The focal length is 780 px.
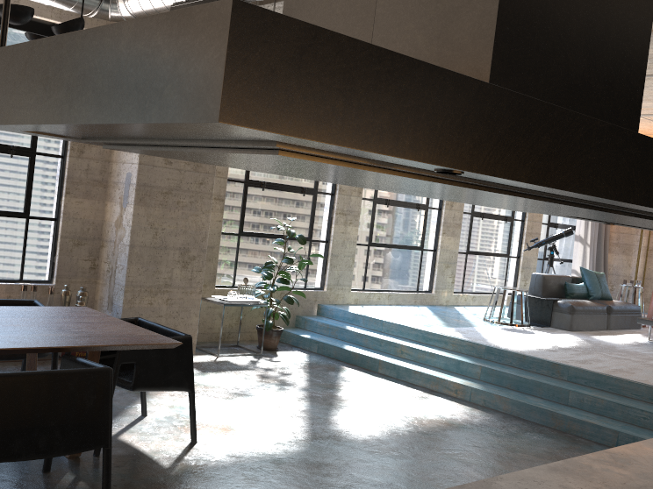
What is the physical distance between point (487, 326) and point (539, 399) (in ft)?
8.59

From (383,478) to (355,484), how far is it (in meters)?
0.27

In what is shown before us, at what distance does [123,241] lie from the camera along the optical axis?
299 inches

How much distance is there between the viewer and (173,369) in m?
5.03

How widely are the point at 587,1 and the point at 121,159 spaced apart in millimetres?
7127

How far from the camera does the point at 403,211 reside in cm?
1116

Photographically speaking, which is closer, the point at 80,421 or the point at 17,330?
the point at 80,421

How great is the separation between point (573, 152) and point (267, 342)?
319 inches

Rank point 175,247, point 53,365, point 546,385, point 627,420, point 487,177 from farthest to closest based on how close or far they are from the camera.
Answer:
point 175,247, point 546,385, point 627,420, point 53,365, point 487,177

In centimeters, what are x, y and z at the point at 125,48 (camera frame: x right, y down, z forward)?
(-17, -17, 67)

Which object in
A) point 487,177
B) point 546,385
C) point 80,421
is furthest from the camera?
point 546,385

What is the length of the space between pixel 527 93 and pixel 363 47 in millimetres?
371

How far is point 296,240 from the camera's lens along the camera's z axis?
9.82m

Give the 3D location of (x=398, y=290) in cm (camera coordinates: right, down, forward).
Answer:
(102, 66, 1124)

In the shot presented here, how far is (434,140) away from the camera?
0.73 m

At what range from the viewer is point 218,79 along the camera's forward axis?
0.57m

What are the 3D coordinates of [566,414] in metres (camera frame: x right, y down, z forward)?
(2.06, 1.47, 6.79)

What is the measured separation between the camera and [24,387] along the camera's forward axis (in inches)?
142

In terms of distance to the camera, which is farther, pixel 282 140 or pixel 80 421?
pixel 80 421

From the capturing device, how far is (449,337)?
8.57 m

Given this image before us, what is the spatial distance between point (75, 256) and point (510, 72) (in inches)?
289

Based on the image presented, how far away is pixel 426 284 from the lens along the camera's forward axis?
38.4 feet

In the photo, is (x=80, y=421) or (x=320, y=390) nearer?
(x=80, y=421)
